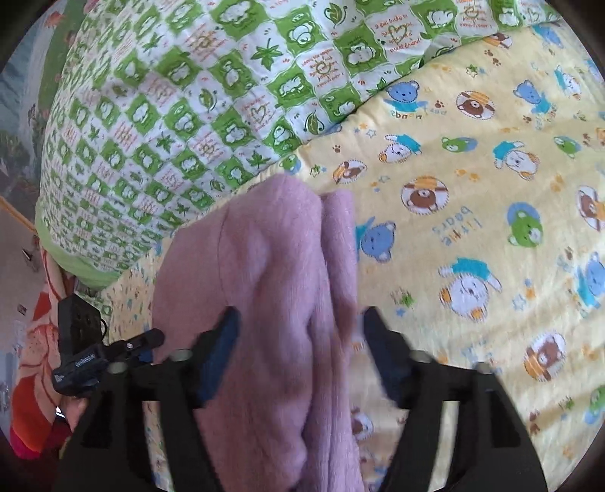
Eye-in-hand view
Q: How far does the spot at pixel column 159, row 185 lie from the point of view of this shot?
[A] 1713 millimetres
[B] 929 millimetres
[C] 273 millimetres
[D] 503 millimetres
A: [C]
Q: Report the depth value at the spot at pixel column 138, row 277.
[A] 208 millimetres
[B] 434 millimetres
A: [B]
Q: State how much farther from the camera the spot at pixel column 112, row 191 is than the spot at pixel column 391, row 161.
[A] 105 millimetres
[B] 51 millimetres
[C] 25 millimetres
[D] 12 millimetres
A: [A]
